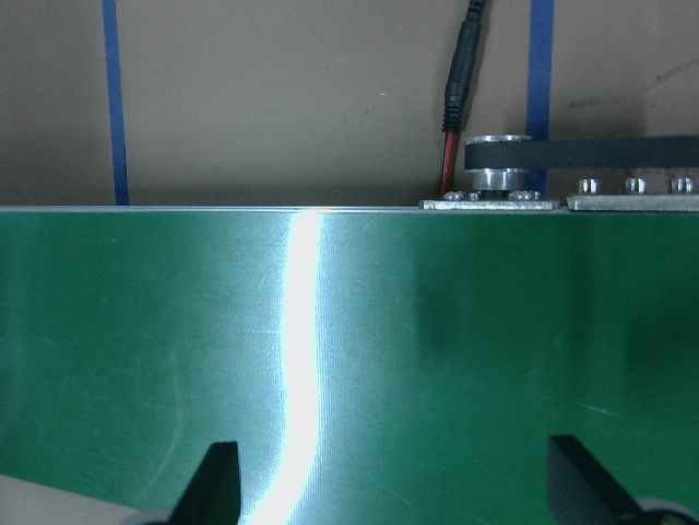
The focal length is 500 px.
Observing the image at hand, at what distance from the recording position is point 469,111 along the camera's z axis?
240 millimetres

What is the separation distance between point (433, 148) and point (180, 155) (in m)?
0.15

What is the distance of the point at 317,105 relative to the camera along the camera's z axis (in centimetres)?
26.4

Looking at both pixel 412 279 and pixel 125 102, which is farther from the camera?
pixel 125 102

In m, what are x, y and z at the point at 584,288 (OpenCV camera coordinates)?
(0.079, 0.010, 0.174)

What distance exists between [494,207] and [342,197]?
0.10 m

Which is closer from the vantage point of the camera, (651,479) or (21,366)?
(651,479)

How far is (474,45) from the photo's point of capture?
23.0cm

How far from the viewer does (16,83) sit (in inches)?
12.98

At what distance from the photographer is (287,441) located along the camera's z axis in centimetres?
22.0

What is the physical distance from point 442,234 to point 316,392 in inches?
3.37

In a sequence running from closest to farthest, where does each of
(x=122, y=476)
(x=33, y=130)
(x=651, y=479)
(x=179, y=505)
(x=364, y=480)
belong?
(x=179, y=505) < (x=651, y=479) < (x=364, y=480) < (x=122, y=476) < (x=33, y=130)

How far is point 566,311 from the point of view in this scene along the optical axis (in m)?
0.18

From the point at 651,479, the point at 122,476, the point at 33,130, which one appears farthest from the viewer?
the point at 33,130

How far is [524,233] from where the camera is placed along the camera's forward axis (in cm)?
17.7

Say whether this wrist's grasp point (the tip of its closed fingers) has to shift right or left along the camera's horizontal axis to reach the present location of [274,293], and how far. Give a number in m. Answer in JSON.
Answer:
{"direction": "left", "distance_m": 0.045}

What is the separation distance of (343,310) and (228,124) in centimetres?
14.0

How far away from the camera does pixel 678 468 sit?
0.567 feet

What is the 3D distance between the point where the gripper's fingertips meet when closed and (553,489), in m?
0.05

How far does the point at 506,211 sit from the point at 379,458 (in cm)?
11.2

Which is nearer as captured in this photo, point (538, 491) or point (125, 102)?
point (538, 491)

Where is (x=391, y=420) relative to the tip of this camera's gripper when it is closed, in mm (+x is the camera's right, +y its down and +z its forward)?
(4, 5, 44)

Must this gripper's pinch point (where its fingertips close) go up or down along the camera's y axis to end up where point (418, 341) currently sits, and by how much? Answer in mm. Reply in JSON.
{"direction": "up", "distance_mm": 28}

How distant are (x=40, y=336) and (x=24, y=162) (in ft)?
0.47

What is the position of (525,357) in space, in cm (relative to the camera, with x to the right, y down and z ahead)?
(6.2, 3.6, 18.4)

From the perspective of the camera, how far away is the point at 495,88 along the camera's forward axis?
235 mm

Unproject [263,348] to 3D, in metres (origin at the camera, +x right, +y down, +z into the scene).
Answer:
(-0.040, 0.039, 0.219)
